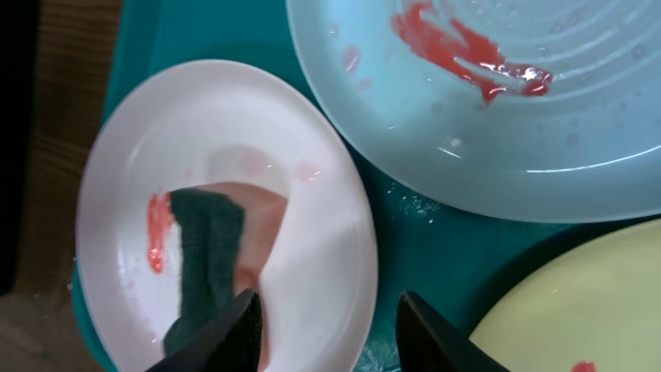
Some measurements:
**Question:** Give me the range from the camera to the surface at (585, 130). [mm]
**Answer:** 119 millimetres

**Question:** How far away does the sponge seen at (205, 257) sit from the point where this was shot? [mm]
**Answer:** 151 millimetres

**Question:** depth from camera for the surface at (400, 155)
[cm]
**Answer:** 13.5 centimetres

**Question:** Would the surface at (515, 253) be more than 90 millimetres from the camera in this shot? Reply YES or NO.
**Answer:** YES

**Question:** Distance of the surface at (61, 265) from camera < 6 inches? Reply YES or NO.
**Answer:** NO

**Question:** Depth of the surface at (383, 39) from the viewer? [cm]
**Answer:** 14.4 centimetres

